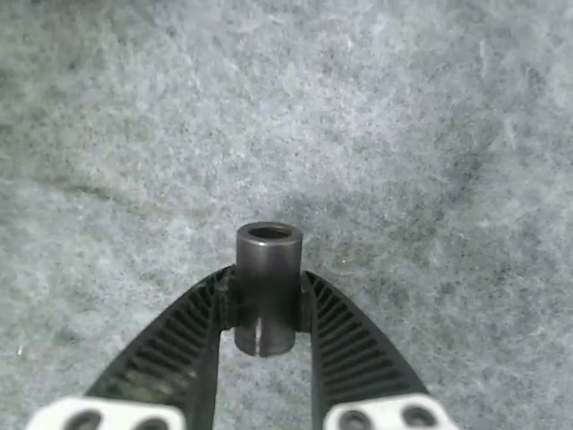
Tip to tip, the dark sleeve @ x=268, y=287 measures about 40 mm.
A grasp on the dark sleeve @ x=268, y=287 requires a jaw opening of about 18 mm.
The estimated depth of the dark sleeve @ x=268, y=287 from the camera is 116 mm.
